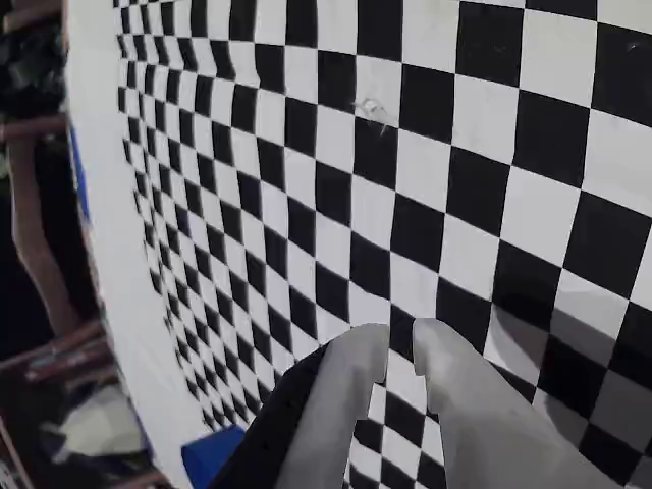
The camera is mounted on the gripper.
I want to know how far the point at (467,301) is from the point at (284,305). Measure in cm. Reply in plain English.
The estimated distance from the point at (284,305) to the point at (467,301) is 10.8 centimetres.
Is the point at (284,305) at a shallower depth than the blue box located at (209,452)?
Yes.
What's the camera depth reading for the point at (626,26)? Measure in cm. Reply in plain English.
The point at (626,26) lies at roughly 9.9 centimetres from the camera.
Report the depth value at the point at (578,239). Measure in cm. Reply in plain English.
The point at (578,239) appears at a camera distance of 12.6 centimetres.
